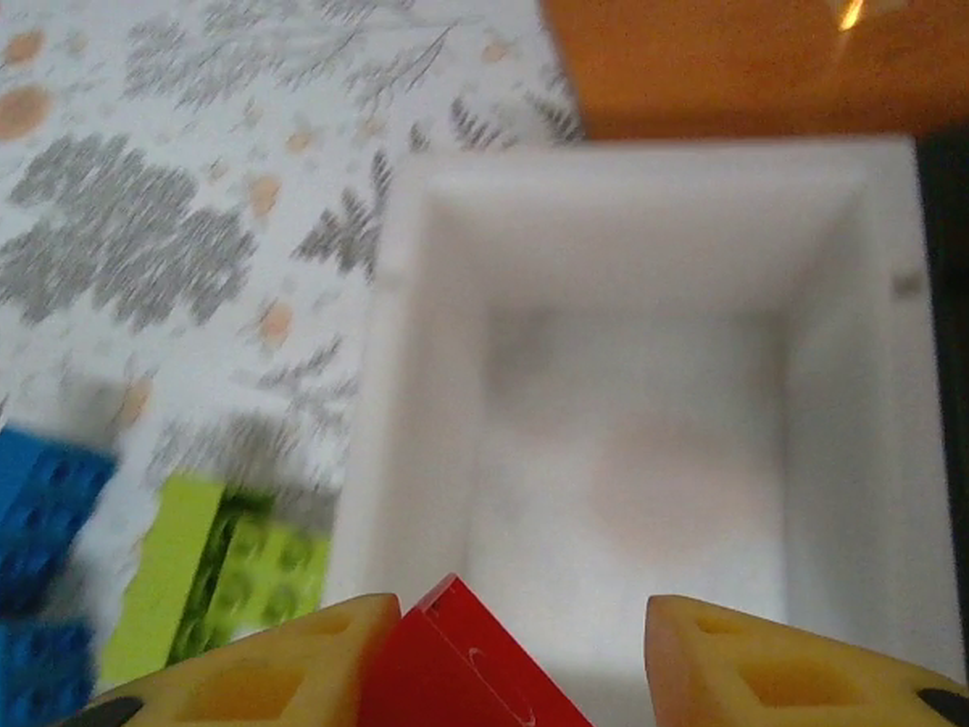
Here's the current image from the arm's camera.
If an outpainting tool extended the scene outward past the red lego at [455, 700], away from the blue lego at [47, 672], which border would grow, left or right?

Right.

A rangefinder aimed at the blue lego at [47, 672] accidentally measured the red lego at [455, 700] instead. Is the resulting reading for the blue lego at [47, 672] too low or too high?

Too low.

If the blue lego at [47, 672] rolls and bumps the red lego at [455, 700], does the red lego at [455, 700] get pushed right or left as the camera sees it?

Right.

